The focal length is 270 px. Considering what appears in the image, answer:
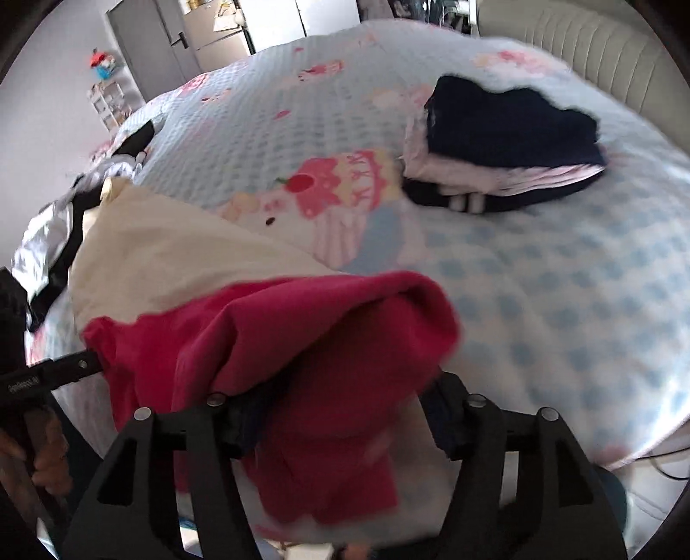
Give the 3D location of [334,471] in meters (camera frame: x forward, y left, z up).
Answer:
(0.089, 0.004, -0.077)

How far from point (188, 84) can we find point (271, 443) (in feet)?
4.23

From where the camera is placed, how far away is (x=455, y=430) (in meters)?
0.06

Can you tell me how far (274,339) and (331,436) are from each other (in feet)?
0.15

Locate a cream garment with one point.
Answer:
(173, 258)

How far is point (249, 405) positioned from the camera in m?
0.08

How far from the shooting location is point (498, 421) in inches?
2.29

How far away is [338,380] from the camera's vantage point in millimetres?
88

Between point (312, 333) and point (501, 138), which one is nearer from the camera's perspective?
point (312, 333)

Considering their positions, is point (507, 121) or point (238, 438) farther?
point (507, 121)

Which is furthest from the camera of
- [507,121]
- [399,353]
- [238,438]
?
[507,121]

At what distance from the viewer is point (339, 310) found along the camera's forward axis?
0.267 feet

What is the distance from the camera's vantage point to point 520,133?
183 mm

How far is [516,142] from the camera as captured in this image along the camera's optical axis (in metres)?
0.19

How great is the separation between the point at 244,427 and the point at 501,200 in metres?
0.24

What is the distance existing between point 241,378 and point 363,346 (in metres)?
0.04

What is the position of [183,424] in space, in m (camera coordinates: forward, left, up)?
(0.060, 0.048, -0.042)

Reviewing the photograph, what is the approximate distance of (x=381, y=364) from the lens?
3.33 inches

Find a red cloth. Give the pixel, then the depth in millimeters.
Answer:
(324, 344), 90 millimeters

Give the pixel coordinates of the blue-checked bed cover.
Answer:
[561,280]
